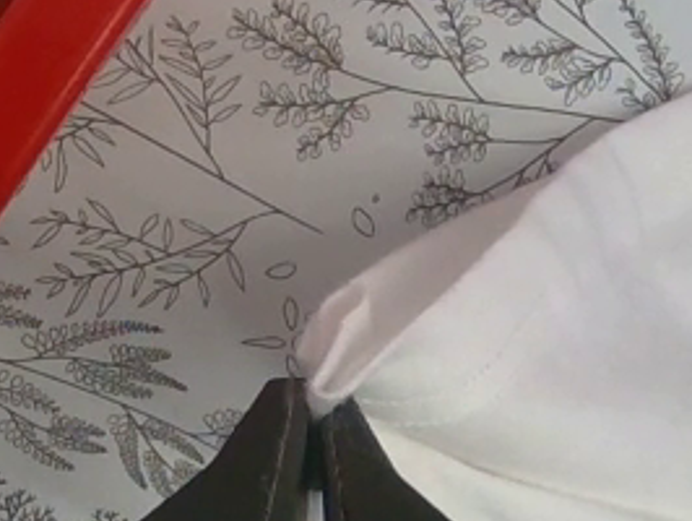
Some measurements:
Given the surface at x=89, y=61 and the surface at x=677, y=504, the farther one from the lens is the surface at x=677, y=504.
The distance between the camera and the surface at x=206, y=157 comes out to 21.6 cm.
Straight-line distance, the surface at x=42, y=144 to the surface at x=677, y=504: 17.4 cm.
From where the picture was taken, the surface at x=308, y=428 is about 12.5 cm away.
